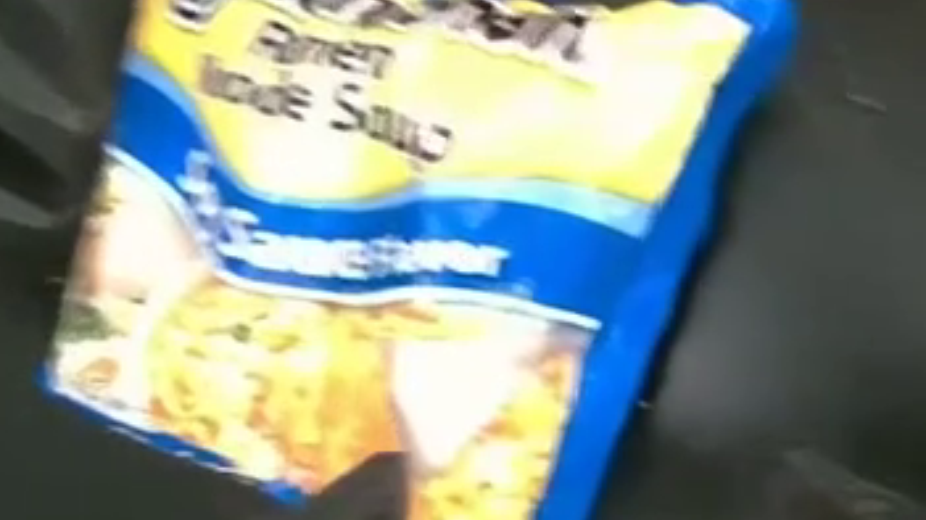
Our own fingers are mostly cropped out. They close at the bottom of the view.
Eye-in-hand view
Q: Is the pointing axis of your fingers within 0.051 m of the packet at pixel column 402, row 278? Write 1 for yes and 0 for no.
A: 1
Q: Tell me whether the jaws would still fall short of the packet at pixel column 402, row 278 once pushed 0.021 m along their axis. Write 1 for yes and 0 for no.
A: 1
